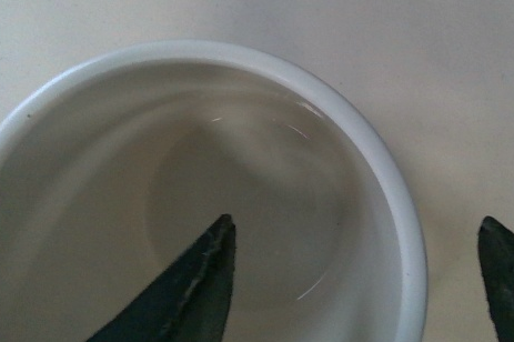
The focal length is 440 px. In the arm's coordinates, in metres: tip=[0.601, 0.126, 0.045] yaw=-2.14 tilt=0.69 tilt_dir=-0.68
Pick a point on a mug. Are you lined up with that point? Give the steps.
Mug: pixel (299, 147)
Spot straight below the gripper: (355, 228)
Gap right in the picture ≈ -0.010 m
Gap up in the picture ≈ 0.027 m
Picture right, in the arm's axes = (cos(yaw), sin(yaw)) = (cos(-2.14), sin(-2.14)) = (-0.539, -0.842)
Picture up, in the arm's axes = (-sin(yaw), cos(yaw)) = (0.842, -0.539)
Move = gap right * picture right + gap up * picture up = -0.010 * (-0.539, -0.842) + 0.027 * (0.842, -0.539) = (0.028, -0.006) m
Target = tip + move = (0.601, 0.126) + (0.028, -0.006) = (0.629, 0.120) m
Distance to move = sqrt(0.028^2 + (-0.006)^2) = 0.029 m
Lined up (within 0.02 m)? 0.029 >= 0.02, so no
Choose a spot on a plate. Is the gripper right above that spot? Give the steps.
Plate: pixel (499, 80)
Spot straight below the gripper: (355, 228)
Gap right in the picture ≈ 0.069 m
Gap up in the picture ≈ 0.055 m
Picture right, in the arm's axes = (cos(yaw), sin(yaw)) = (cos(-2.14), sin(-2.14)) = (-0.539, -0.842)
Picture up, in the arm's axes = (-sin(yaw), cos(yaw)) = (0.842, -0.539)
Move = gap right * picture right + gap up * picture up = 0.069 * (-0.539, -0.842) + 0.055 * (0.842, -0.539) = (0.009, -0.088) m
Target = tip + move = (0.601, 0.126) + (0.009, -0.088) = (0.610, 0.038) m
Distance to move = sqrt(0.009^2 + (-0.088)^2) = 0.088 m
Lined up (within 0.02 m)? 0.088 >= 0.02, so no
